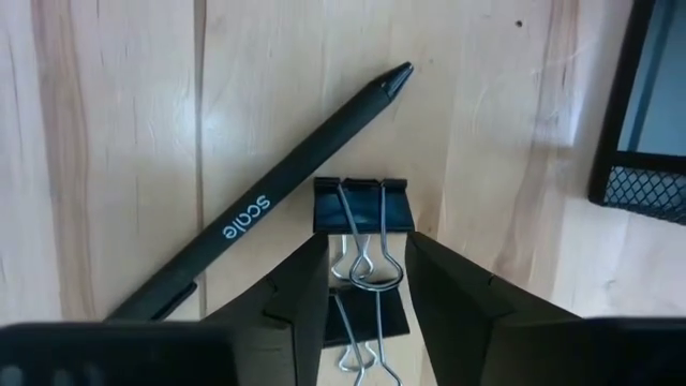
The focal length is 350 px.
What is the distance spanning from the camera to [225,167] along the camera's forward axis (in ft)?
0.376

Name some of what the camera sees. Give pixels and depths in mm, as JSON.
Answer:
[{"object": "black pen", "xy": [289, 184], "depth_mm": 113}]

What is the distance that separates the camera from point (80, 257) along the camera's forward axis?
11.2 cm

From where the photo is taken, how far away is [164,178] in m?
0.112

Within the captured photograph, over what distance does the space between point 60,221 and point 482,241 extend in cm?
14.7

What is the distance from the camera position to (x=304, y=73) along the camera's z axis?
0.112 metres

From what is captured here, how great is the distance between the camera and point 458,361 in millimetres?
74

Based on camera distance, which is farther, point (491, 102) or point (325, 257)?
point (491, 102)

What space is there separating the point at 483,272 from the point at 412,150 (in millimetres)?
57

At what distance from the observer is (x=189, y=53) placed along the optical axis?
0.105 metres

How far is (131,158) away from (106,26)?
38 millimetres

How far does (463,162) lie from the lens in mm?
129

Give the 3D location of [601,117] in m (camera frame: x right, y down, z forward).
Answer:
(0.101, -0.029, 0.134)

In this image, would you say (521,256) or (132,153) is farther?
(521,256)

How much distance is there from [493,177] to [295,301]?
99 millimetres

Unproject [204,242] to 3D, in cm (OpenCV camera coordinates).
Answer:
(-4.4, 1.6, 11.1)

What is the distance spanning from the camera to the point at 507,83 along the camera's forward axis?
124mm

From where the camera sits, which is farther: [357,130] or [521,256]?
[521,256]
